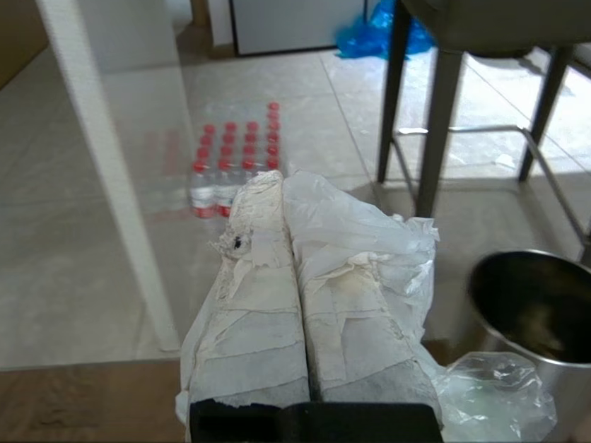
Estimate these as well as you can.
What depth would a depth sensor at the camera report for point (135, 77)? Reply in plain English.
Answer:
In camera coordinates, point (135, 77) has a depth of 75.1 centimeters.
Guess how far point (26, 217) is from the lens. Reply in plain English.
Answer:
The range from the camera to point (26, 217) is 131.3 centimeters.
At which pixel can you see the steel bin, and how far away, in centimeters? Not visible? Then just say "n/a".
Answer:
(577, 381), 58.4 centimeters
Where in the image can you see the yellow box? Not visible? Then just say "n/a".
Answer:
n/a
